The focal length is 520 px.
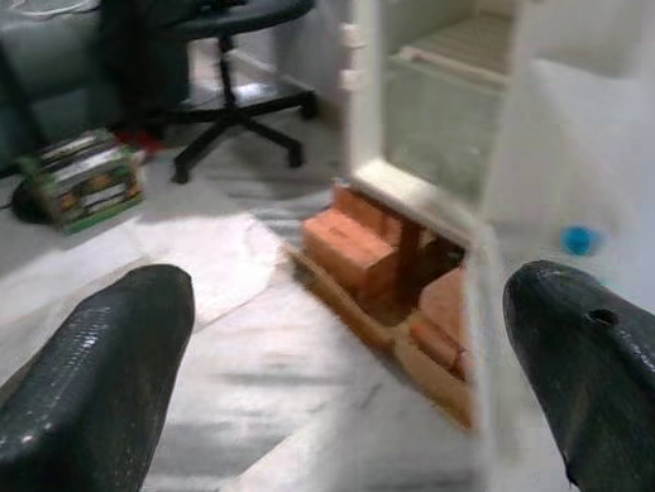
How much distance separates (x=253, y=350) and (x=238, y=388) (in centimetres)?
8.9

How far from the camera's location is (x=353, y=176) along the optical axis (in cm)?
104.8

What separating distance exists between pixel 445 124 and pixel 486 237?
12.55 inches

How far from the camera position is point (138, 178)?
1383 mm

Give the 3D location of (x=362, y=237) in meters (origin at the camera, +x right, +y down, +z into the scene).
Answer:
(0.071, -0.017, 1.069)

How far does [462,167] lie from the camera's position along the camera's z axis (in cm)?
94.6

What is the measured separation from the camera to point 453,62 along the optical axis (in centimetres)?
86.9

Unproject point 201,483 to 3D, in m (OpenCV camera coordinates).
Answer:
(-0.207, 0.391, 0.823)

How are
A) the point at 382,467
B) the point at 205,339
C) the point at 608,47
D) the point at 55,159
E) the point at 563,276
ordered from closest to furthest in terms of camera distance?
the point at 563,276 → the point at 608,47 → the point at 382,467 → the point at 205,339 → the point at 55,159

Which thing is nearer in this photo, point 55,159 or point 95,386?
point 95,386

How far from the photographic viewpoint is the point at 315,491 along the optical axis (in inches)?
31.86

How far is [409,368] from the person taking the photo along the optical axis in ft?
3.082

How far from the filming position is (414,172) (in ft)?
3.390

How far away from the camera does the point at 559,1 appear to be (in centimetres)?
49.3

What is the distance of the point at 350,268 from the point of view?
3.396ft

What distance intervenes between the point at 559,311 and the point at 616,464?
0.076 feet

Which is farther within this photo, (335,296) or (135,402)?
(335,296)

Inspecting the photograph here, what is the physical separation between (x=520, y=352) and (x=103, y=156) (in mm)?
1400

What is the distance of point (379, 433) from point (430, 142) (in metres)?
0.537

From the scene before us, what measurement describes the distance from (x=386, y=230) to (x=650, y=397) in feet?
3.246

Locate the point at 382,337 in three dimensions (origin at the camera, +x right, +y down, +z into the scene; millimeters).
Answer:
(103, 172, 966)

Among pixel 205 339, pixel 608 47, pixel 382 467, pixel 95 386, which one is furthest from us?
pixel 205 339

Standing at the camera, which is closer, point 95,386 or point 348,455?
point 95,386
